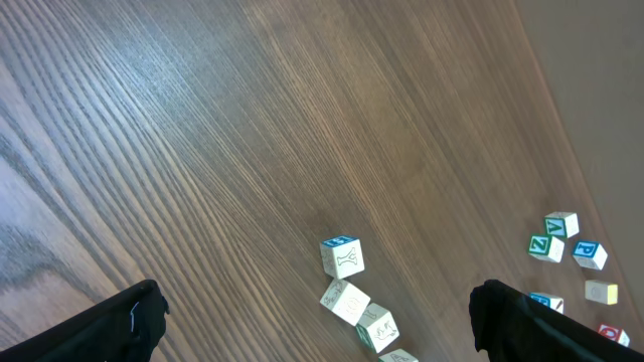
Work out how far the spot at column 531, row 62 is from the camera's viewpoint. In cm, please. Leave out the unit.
47.8
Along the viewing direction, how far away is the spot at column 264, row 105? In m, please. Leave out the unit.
0.300
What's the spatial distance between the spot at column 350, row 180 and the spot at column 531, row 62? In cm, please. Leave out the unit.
35.9
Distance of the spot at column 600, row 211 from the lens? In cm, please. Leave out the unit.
54.3
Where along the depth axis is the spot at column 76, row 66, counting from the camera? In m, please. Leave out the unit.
0.239
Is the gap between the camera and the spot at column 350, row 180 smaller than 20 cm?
No
